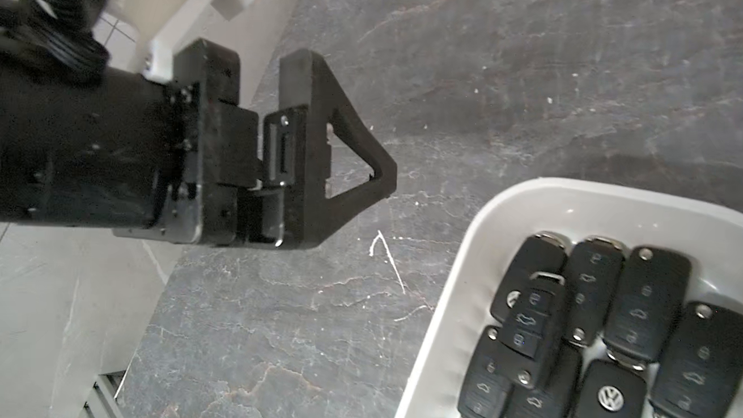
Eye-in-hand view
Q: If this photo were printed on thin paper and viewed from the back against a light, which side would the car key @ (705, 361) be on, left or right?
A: Left
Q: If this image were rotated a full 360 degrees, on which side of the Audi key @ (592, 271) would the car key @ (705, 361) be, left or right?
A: Right
